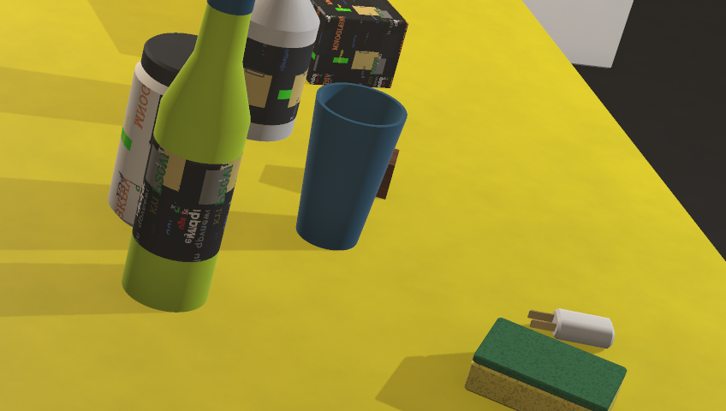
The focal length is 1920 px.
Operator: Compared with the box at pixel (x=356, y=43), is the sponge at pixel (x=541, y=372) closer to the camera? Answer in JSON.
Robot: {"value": true}
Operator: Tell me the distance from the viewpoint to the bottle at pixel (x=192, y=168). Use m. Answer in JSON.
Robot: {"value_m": 1.24}
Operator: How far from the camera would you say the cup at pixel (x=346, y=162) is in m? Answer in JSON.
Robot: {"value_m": 1.38}
